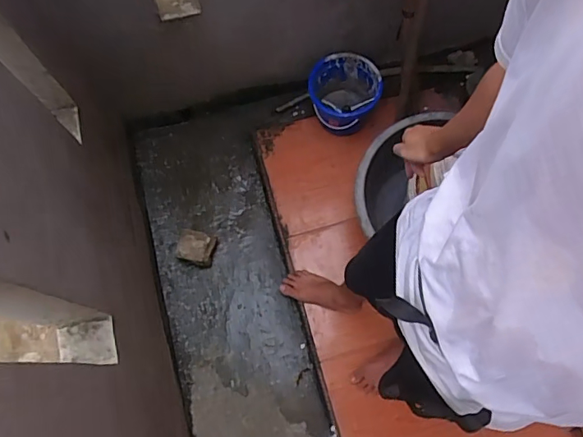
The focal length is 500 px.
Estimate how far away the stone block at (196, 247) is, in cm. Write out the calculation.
Edge pixels: (177, 241), (213, 252)
True size ≈ 11.8 cm
Size in the image = √((213 − 177)² + (252 − 241)²) = 38 px
Depth = focal length × true size ÷ size in the image = 500 × 11.8 ÷ 38 = 155.3 cm
